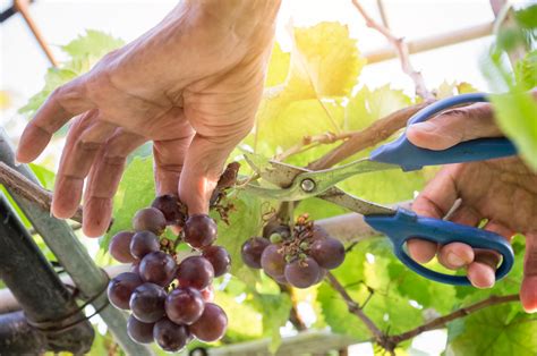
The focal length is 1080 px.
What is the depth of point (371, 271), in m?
0.961
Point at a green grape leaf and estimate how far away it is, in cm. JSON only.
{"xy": [309, 85], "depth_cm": 86.4}
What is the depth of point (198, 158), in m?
0.617
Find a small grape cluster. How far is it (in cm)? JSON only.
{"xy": [168, 279], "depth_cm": 59.6}
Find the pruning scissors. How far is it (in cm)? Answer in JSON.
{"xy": [399, 215], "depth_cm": 68.1}
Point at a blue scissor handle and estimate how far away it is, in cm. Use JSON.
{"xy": [439, 236], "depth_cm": 68.2}
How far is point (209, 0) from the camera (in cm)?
55.5
